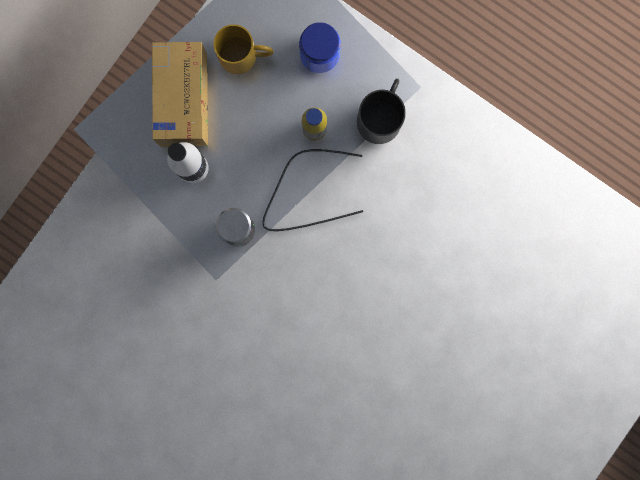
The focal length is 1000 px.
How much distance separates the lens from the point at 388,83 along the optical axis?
6.458 ft

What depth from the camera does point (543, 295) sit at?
76.67 inches

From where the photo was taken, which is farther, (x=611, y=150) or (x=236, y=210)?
(x=611, y=150)

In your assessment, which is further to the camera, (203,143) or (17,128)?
(17,128)

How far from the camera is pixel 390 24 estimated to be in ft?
8.985

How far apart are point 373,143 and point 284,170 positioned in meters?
0.182

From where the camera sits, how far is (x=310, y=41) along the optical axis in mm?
1871

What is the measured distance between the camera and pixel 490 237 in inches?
76.90

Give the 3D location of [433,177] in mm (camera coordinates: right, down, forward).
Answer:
(222, -122, 1959)

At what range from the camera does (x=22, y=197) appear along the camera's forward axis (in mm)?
2713

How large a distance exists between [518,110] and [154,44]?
1202 mm

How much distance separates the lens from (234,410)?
193.5 centimetres

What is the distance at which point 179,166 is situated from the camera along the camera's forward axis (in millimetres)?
1789

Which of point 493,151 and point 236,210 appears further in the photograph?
point 493,151

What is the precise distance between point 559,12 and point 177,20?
1.045 metres

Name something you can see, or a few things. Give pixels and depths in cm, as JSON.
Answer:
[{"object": "mug", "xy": [237, 49], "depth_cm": 196.8}, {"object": "can", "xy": [235, 227], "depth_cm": 183.1}]

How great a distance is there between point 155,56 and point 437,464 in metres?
0.943

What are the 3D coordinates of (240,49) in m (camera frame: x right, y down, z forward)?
(-0.156, -0.374, 1.968)
